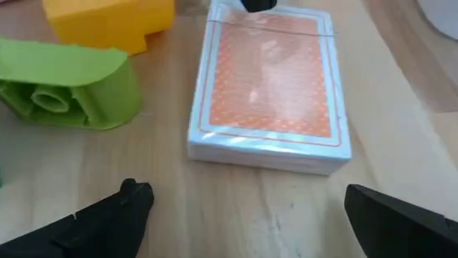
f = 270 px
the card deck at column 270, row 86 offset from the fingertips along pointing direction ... 1.0 inches
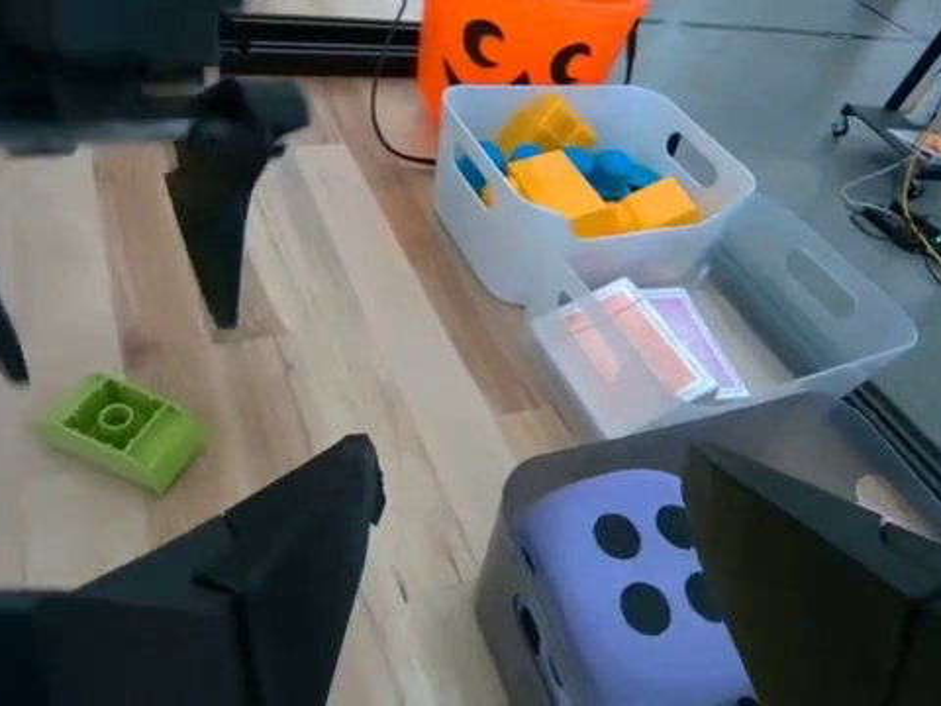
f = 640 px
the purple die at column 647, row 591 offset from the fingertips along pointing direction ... 2.9 inches
